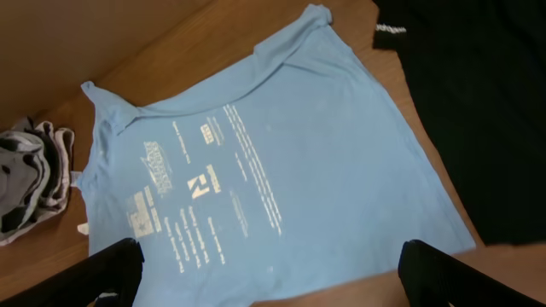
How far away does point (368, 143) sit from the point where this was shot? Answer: Depth: 445 millimeters.
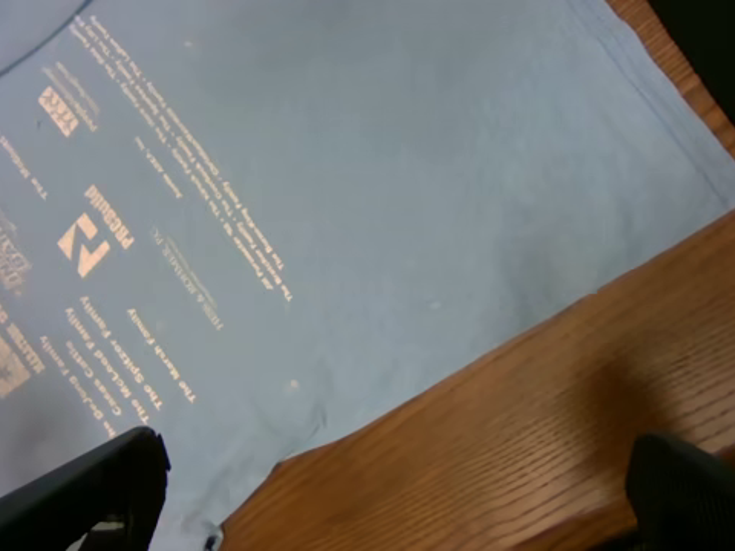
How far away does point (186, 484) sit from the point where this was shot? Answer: Depth: 405 millimeters.
